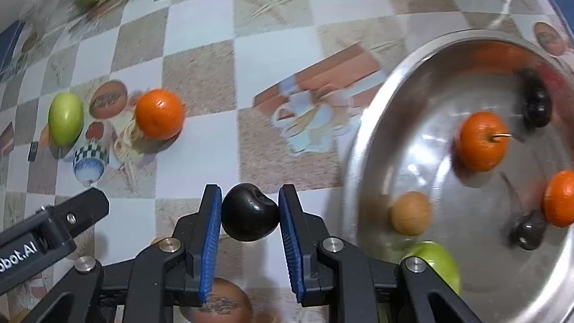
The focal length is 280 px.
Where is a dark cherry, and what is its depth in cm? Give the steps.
Position in the image: (249, 216)
Opposite edges: (225, 195), (268, 234)
Span in pixels = sqrt((268 - 225)**2 + (234 - 195)**2) = 58 px
Actual span ~ 2.6 cm
Depth = focal length * actual span / span in pixels = 280 * 2.6 / 58 = 12.6 cm
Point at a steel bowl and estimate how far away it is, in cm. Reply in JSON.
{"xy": [402, 144], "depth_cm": 15.4}
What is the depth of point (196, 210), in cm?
18.4
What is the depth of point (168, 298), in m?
0.06
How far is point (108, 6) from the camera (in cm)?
30.8
